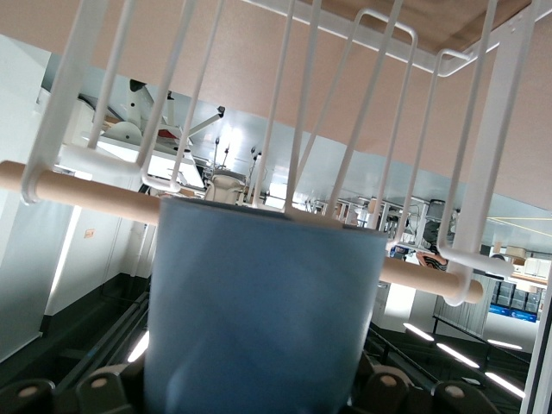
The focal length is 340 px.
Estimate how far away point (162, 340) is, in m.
0.089
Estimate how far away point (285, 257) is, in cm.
7.8
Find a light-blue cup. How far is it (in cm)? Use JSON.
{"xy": [263, 297], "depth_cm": 7.9}
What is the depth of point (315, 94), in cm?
38.6
